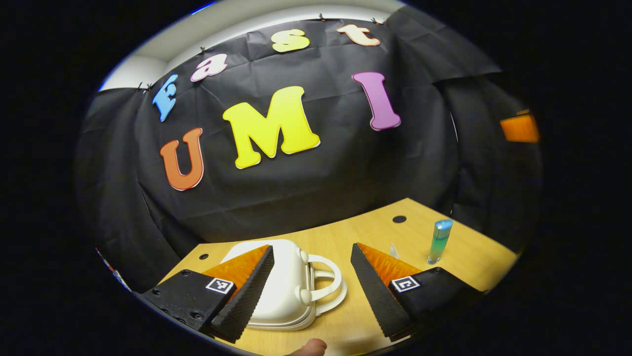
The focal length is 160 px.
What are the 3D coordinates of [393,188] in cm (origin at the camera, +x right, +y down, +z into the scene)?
(31.9, 4.1, 58.4)

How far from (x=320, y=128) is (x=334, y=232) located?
1.400 feet

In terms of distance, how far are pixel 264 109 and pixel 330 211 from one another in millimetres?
501

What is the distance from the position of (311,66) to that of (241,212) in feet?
2.41

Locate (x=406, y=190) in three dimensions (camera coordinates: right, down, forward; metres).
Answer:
(0.391, 0.050, 0.587)

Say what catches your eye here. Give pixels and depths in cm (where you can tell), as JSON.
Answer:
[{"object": "blue-green skin care bottle", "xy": [439, 241]}, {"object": "small white suitcase", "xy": [276, 286]}, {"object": "wooden table", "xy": [365, 232], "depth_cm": 49.4}]

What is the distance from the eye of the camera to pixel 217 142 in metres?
0.52

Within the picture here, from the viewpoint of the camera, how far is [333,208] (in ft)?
1.92

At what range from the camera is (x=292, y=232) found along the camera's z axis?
599 millimetres

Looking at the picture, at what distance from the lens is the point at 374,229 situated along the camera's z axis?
1.627ft

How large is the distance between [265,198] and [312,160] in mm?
238

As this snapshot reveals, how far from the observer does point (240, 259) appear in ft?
0.34

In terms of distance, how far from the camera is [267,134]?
0.51 m

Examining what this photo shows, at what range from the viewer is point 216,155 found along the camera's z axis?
0.52 meters

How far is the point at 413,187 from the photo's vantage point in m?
0.58
